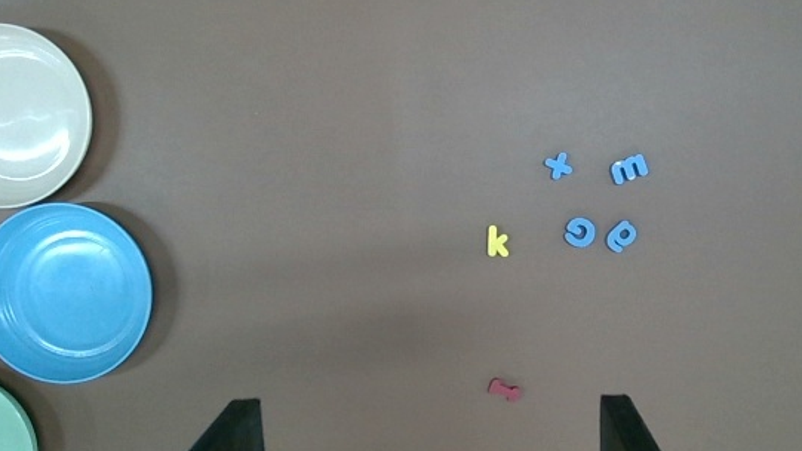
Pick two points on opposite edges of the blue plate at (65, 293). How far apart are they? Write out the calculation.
True size ≈ 19.9 cm
Opposite edges: (72, 203), (72, 383)
Size in the image = 383 − 203 = 180 px
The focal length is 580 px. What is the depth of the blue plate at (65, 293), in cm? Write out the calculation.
Depth = focal length × true size ÷ size in the image = 580 × 19.9 ÷ 180 = 64.1 cm
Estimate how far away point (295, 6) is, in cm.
62.1
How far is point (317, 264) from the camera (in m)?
0.63
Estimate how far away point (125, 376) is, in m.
0.65
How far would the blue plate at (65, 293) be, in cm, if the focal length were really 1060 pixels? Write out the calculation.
Depth = focal length × true size ÷ size in the image = 1060 × 19.9 ÷ 180 = 117.2 cm
